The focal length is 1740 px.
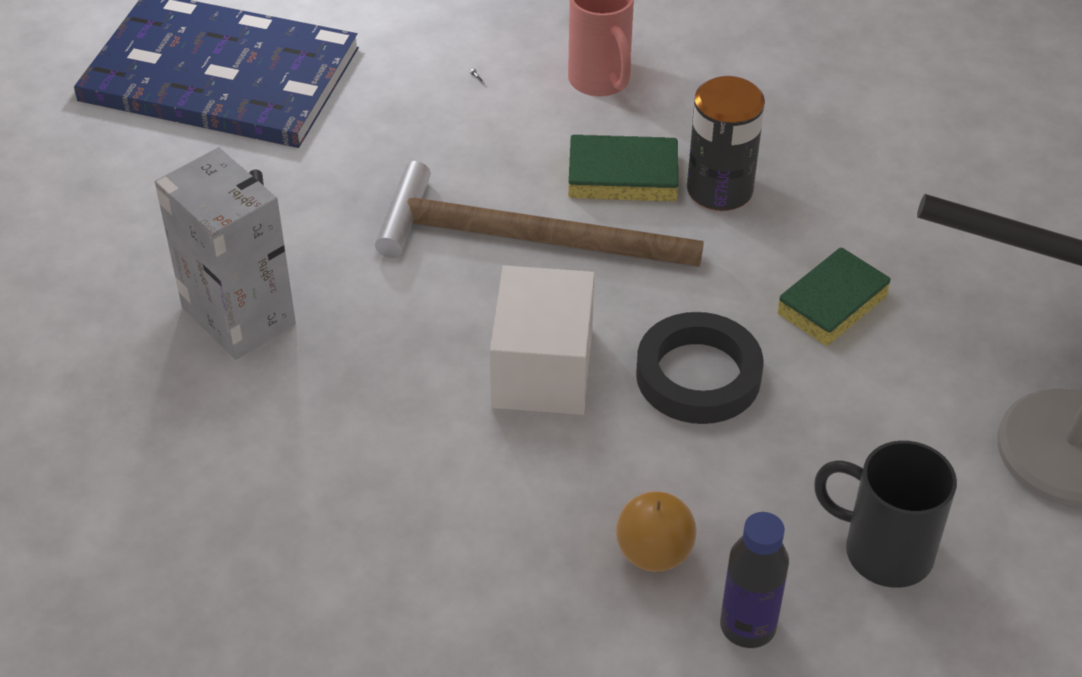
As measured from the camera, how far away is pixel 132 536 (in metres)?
1.446

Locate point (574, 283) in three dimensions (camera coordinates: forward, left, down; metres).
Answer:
(1.537, -0.029, -0.049)

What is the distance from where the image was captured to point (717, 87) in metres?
1.648

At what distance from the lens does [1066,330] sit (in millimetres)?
1606

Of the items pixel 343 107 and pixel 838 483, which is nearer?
pixel 838 483

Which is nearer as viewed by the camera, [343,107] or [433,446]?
[433,446]

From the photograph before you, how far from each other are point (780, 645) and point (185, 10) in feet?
3.197

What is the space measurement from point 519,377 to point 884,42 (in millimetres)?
652

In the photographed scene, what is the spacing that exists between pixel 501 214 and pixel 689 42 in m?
0.357

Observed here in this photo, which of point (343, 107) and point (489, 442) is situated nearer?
point (489, 442)

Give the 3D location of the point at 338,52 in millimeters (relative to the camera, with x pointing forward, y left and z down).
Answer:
(1843, 214, -302)

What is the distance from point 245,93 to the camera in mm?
1797

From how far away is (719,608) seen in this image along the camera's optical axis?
1401 mm

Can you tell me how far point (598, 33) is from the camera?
1.766 metres

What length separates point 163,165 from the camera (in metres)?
1.752

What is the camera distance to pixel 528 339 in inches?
58.72

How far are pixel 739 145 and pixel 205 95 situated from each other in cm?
55.7
